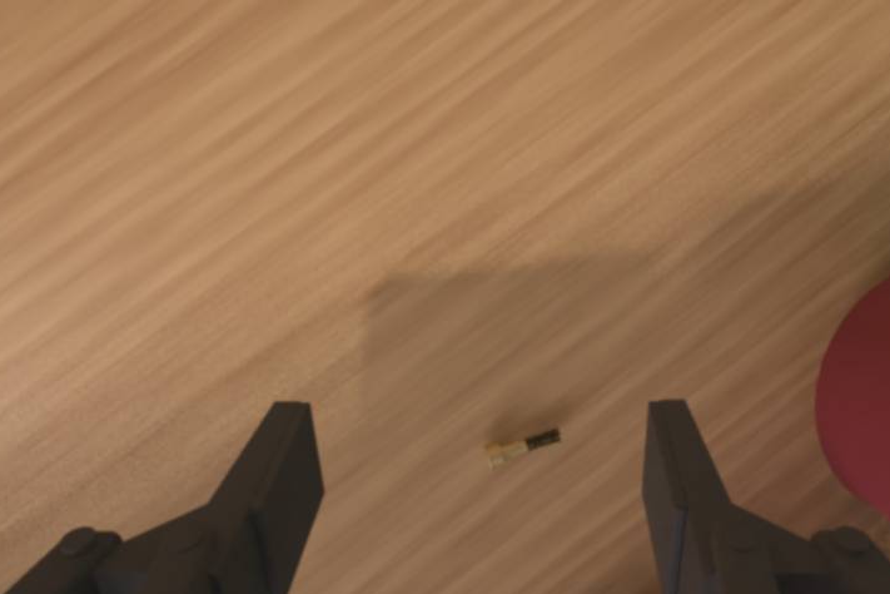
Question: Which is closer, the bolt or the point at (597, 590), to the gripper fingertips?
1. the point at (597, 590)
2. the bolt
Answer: 2

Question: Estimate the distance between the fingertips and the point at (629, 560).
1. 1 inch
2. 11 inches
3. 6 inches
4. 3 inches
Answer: 4

